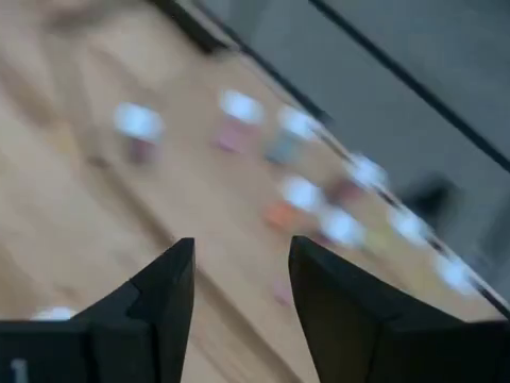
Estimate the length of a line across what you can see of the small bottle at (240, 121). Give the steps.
Physical size ≈ 3.9 cm
Endpoints: (224, 120), (259, 124)
Size in pixels = √((259 − 224)² + (124 − 120)²) = 35 px
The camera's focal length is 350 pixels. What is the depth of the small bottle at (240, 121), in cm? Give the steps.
Distance = focal length × physical size / size in pixels = 350 × 3.9 / 35 = 39.0 cm
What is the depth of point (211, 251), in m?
0.316
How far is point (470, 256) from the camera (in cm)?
144.0
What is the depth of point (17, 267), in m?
0.315
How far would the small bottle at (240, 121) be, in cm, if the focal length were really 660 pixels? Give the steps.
Distance = focal length × physical size / size in pixels = 660 × 3.9 / 35 = 73.5 cm
